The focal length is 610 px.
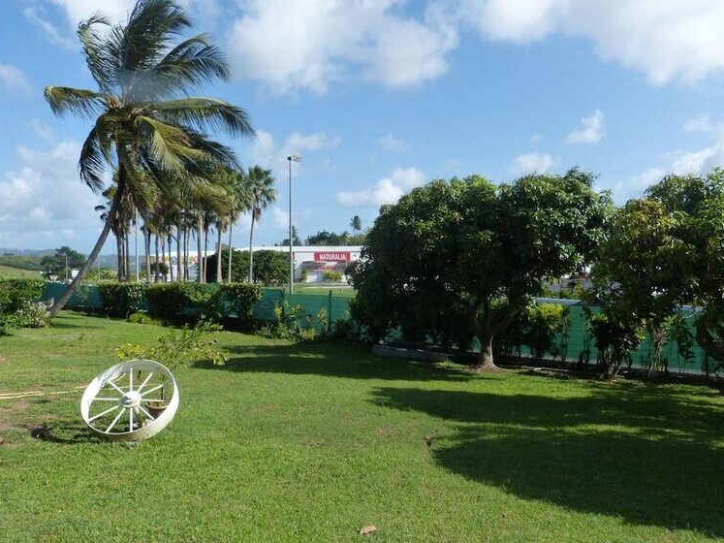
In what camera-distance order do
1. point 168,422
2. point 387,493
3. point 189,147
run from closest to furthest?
point 387,493
point 168,422
point 189,147

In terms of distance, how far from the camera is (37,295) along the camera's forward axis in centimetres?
1982

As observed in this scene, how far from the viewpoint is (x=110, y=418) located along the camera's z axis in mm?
7341

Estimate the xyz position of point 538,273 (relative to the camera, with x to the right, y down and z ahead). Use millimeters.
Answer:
(3724, 52, 12933)

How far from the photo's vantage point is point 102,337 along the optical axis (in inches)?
712

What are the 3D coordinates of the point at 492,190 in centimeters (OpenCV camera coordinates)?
(279, -172, 1306)

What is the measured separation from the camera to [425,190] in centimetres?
1362

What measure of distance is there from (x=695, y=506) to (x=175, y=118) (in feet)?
59.1

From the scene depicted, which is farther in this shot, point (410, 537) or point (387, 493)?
point (387, 493)

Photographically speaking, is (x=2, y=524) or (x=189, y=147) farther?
(x=189, y=147)

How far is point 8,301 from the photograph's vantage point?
1832cm

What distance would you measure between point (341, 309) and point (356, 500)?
1461 cm

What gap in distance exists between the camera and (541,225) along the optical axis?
11.7 m

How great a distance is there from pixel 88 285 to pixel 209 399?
2671cm

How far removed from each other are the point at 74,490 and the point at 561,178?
424 inches

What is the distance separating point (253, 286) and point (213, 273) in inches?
1808

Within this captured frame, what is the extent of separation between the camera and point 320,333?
1950cm

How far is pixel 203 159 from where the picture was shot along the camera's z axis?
18.9m

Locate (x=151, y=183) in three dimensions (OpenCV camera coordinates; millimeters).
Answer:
(-6637, -2767, 19323)

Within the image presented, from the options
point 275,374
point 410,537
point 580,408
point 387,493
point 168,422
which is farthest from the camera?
point 275,374

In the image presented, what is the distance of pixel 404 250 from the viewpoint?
13180 millimetres

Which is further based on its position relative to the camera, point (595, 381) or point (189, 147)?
point (189, 147)

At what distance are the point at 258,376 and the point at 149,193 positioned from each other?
376 inches
